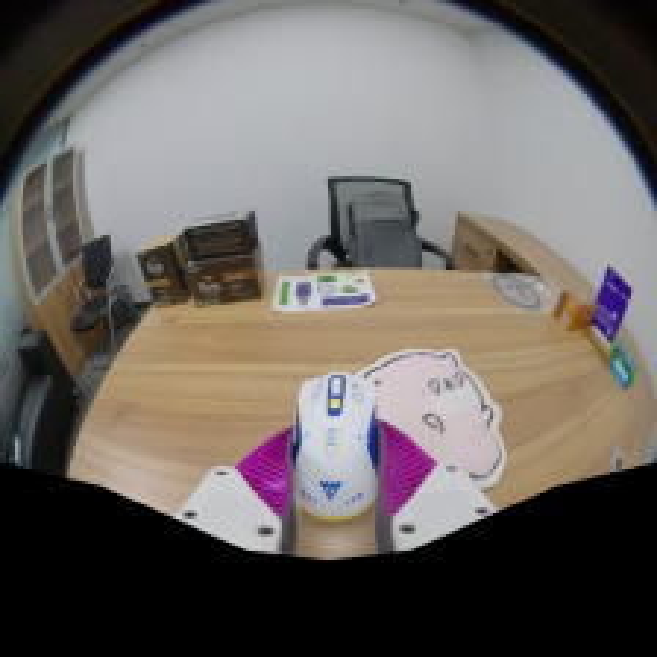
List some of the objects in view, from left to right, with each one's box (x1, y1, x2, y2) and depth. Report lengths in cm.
- brown cardboard box: [138, 235, 188, 308], 45.6 cm
- brown cardboard box: [185, 246, 264, 305], 47.5 cm
- white sticker sheet: [273, 270, 378, 311], 53.1 cm
- black office chair: [308, 176, 452, 270], 109.1 cm
- gray backpack: [346, 191, 422, 267], 109.2 cm
- pink cartoon mouse pad: [358, 349, 507, 490], 31.3 cm
- wooden cabinet: [452, 214, 522, 273], 111.5 cm
- white sticker sheet: [481, 273, 560, 314], 53.9 cm

